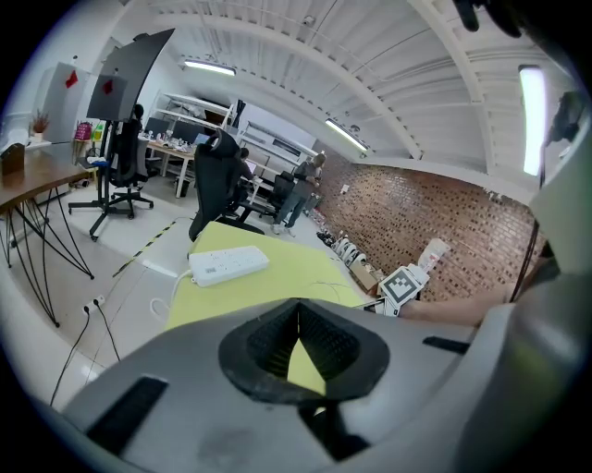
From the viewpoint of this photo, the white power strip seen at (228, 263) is 0.34m away.
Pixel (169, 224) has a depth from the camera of 1.35m.
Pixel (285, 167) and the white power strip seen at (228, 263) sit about 4.76m from each other.
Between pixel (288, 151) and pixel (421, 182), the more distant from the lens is pixel (288, 151).
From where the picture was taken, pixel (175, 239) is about 1.22m away.
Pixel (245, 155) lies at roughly 1.95m from the camera.
